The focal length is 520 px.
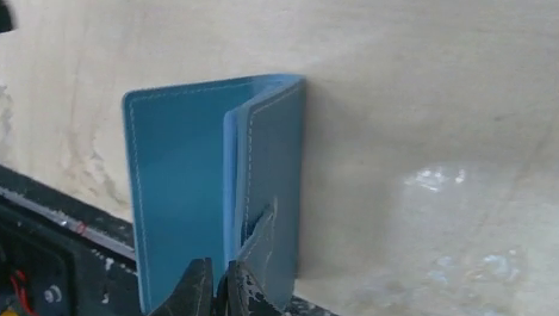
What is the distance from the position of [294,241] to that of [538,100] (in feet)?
0.384

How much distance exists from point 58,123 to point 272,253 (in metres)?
0.204

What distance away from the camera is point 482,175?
0.201m

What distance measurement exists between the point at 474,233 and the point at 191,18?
0.162 m

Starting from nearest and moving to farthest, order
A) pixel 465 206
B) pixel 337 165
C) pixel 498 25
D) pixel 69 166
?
pixel 498 25, pixel 465 206, pixel 337 165, pixel 69 166

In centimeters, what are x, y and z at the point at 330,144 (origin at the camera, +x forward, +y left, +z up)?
(23.2, -2.2, 0.5)

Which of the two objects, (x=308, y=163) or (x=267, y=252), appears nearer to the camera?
(x=267, y=252)

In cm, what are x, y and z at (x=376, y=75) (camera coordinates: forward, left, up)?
(21.3, -3.8, 3.3)

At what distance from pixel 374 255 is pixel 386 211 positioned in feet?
0.075

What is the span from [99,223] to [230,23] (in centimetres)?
17.8

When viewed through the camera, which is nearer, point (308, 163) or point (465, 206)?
point (465, 206)

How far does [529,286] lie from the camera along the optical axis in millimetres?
201

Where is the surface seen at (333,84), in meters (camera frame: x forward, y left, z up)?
(0.224, -0.022, 0.031)

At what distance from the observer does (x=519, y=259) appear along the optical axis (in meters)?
0.201

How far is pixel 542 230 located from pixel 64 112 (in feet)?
0.918

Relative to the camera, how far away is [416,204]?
0.217 meters

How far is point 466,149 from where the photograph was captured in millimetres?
202

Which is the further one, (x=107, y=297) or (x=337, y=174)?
(x=107, y=297)

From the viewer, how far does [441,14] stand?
0.195m

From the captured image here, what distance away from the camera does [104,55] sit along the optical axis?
29.8 centimetres

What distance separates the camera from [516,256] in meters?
0.201

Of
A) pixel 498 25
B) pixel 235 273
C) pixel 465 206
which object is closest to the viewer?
pixel 235 273

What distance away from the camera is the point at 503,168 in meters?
0.196
